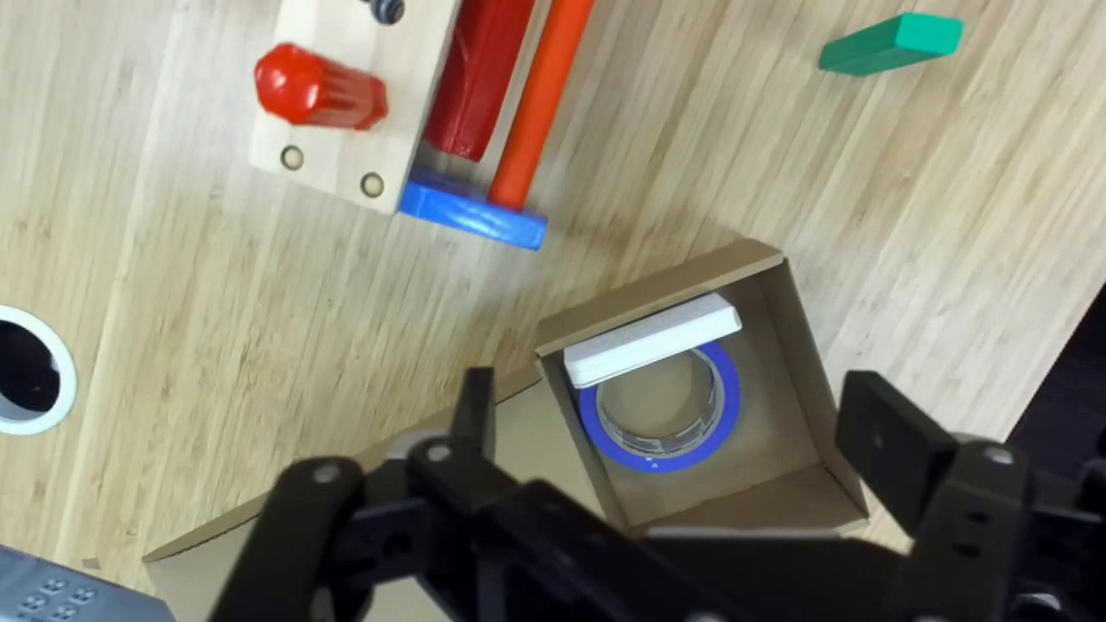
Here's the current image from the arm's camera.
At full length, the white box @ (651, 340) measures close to 0.092 m.
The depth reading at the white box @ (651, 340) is 0.329 m.
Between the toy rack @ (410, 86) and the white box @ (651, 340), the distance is 0.169 m.
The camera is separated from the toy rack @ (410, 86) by 0.278 m.
